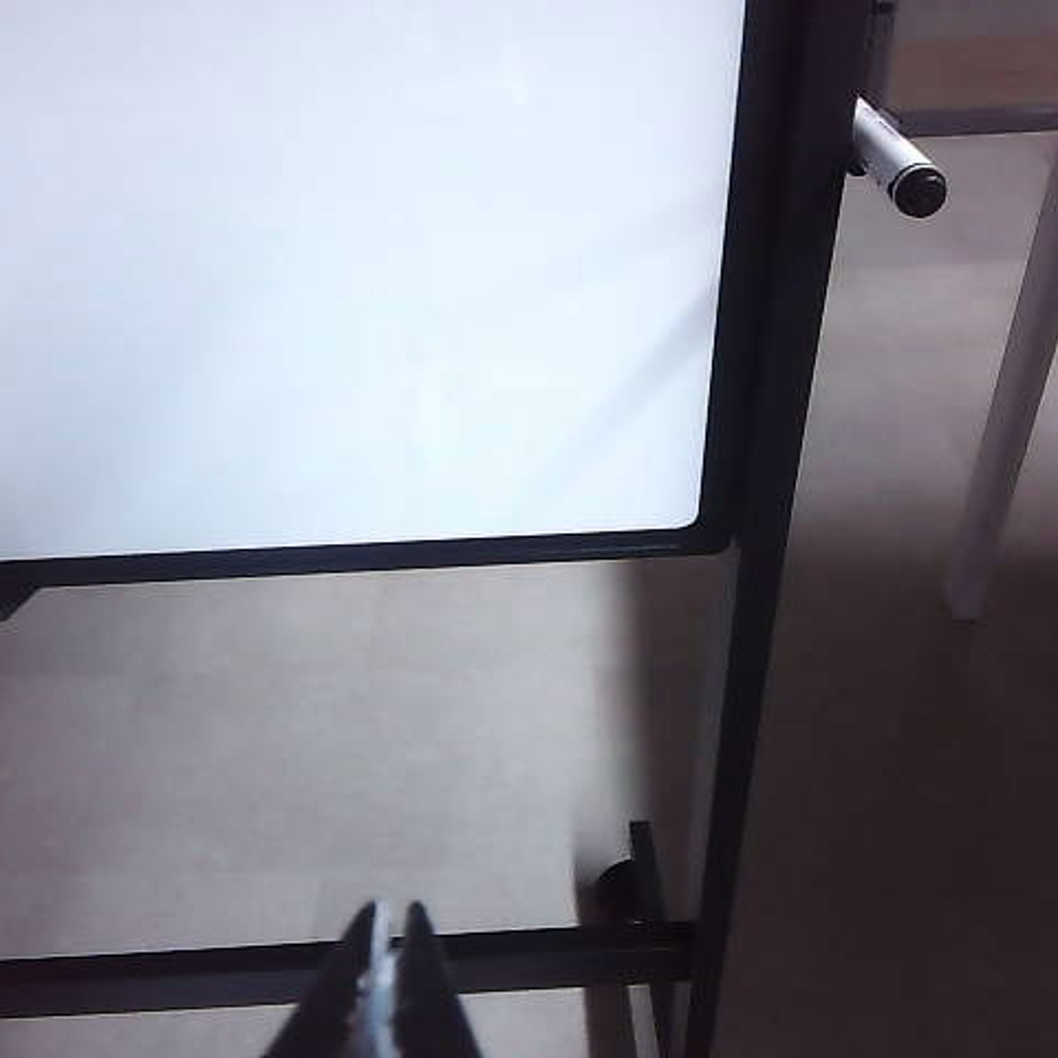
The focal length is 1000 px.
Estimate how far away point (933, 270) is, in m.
2.289
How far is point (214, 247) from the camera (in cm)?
37.9
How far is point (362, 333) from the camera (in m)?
0.400
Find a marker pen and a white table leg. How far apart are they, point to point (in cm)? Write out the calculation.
Marker pen: at (895, 166), depth ≈ 33.8 cm
White table leg: at (1032, 331), depth ≈ 118.4 cm
Difference across the image ≈ 51.3 cm
Depth difference = 118.4 - 33.8 = 84.6 cm
Distance = sqrt(difference across the image^2 + depth difference^2) = sqrt(51.3^2 + 84.6^2) = 98.9 cm
